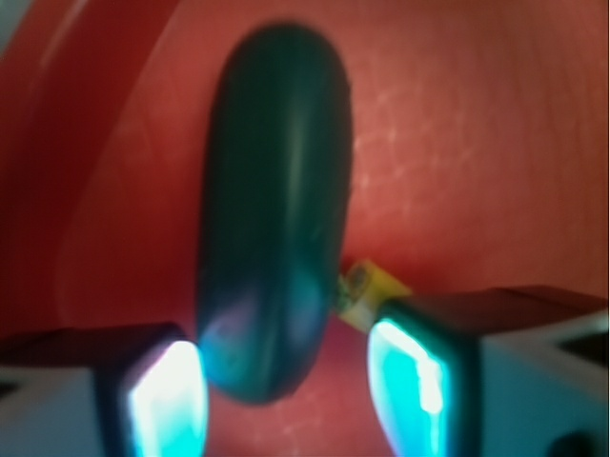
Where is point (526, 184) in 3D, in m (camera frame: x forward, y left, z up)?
(0.078, -0.062, 0.013)

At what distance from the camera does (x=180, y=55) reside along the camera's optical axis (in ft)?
0.23

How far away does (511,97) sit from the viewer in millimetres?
74

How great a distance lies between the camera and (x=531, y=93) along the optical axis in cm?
7.4

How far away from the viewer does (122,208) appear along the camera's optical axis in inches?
2.93

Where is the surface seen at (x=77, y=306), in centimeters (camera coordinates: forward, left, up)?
(7.9, 5.5, -1.9)

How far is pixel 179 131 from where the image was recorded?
2.82 inches

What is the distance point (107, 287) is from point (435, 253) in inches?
3.32

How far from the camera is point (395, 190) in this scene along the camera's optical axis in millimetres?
77

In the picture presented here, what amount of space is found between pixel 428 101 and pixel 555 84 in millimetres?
36

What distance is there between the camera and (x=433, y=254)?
8.1cm

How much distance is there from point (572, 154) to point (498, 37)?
37 millimetres

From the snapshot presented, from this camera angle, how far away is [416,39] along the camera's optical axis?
70 millimetres

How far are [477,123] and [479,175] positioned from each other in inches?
0.51

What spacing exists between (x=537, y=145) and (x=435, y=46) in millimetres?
37

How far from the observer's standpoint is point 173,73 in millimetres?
69

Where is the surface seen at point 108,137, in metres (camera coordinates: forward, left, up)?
(0.071, 0.042, 0.022)
